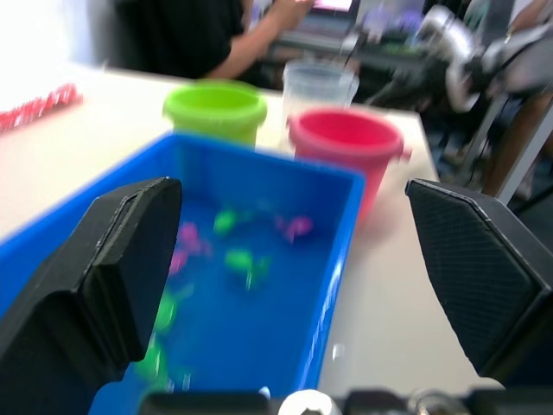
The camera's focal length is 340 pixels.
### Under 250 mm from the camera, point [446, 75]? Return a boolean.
False

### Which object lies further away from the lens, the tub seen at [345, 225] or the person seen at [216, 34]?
The person

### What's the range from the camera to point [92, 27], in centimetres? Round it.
Approx. 89 cm

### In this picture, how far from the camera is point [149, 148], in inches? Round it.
Approx. 12 in

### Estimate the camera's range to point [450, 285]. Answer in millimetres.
Approx. 78 mm

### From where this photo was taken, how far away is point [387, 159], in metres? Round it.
Approx. 0.33 m

